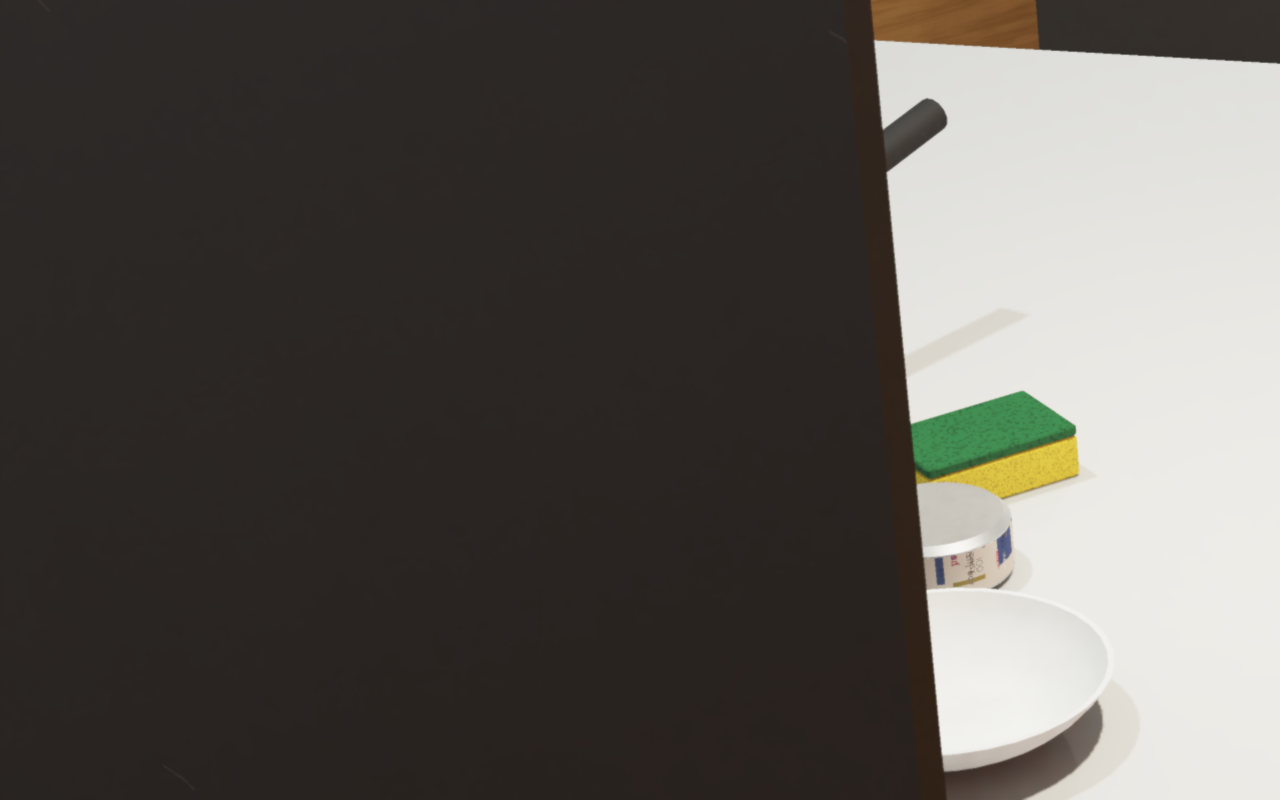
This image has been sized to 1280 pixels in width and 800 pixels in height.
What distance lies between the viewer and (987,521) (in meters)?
2.06

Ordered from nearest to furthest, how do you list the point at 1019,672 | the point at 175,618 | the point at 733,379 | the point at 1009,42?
the point at 733,379, the point at 175,618, the point at 1019,672, the point at 1009,42

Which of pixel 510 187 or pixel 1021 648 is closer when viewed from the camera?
pixel 510 187

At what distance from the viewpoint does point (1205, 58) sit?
382.8 centimetres

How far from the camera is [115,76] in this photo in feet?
4.46

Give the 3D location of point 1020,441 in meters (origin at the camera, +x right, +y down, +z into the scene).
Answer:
(0.210, 0.023, 2.156)

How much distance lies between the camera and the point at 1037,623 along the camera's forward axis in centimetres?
197.7

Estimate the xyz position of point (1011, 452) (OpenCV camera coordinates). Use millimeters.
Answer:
(205, 29, 2154)

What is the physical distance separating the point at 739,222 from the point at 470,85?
103mm

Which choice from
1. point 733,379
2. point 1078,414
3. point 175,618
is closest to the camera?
point 733,379

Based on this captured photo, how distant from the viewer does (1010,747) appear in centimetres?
185.5

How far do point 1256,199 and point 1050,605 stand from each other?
2.042ft

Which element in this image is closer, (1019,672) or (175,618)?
(175,618)

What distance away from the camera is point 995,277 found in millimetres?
2451

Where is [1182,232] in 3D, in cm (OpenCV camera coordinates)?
(34.6, -10.7, 248.3)

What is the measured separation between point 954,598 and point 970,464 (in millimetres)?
162

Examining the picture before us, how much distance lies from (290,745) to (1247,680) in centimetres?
65.4

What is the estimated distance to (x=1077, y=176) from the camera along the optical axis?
259.2cm

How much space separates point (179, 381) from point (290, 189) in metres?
0.10

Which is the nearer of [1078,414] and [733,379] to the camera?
[733,379]

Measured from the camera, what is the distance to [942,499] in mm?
2092

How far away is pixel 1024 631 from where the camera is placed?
198.0cm

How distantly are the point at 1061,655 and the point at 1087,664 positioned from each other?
0.078ft
